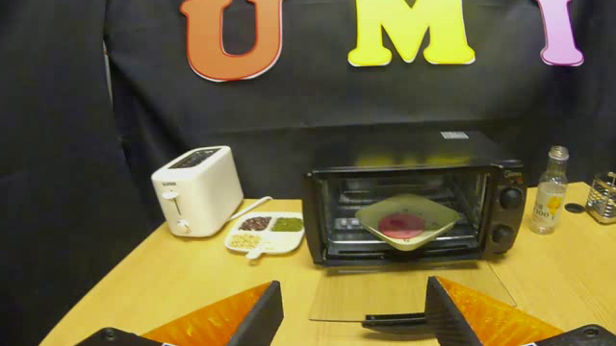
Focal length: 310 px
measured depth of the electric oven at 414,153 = 0.418 m.
